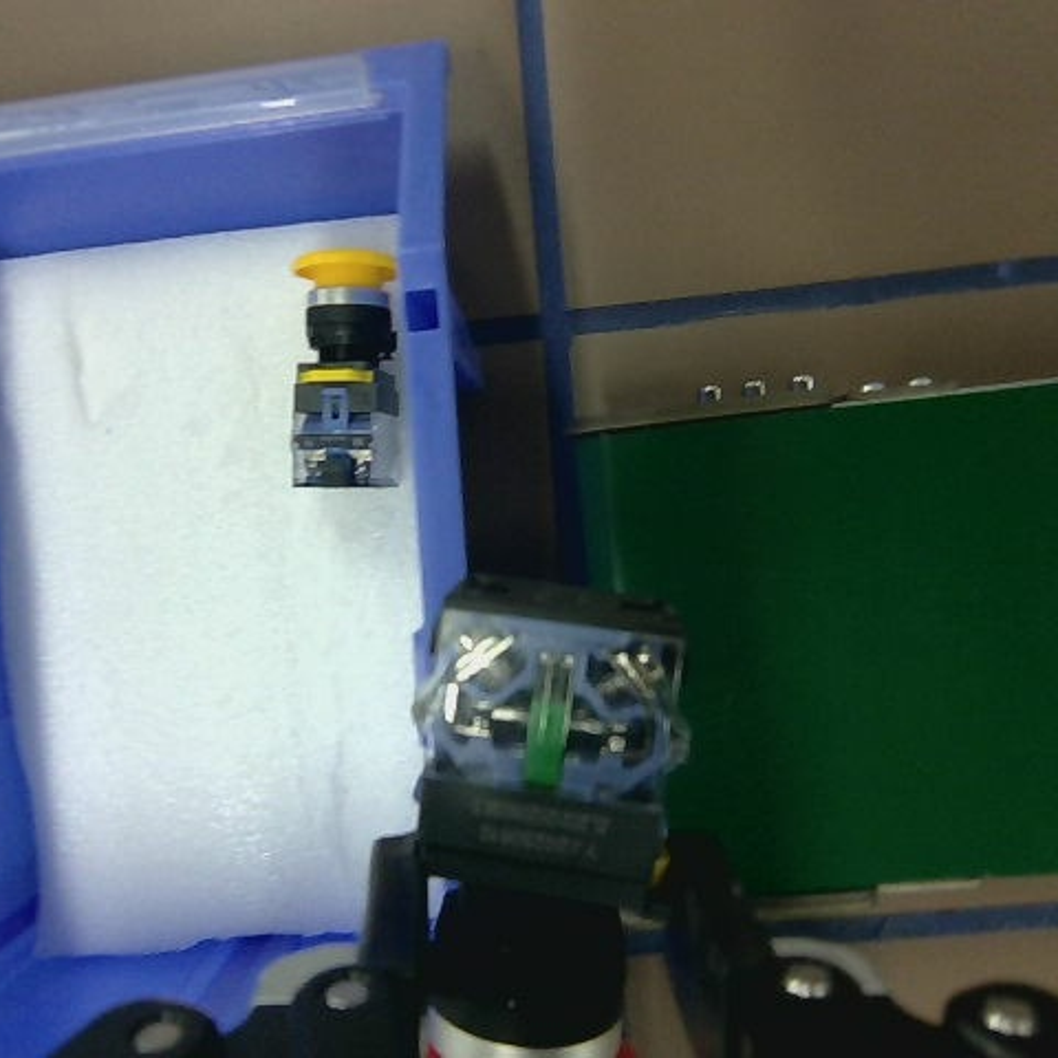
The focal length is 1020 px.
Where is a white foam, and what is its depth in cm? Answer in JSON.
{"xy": [210, 618], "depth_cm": 37.2}
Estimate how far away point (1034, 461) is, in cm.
30.9
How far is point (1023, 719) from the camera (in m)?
0.31
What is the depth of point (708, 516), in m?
0.32
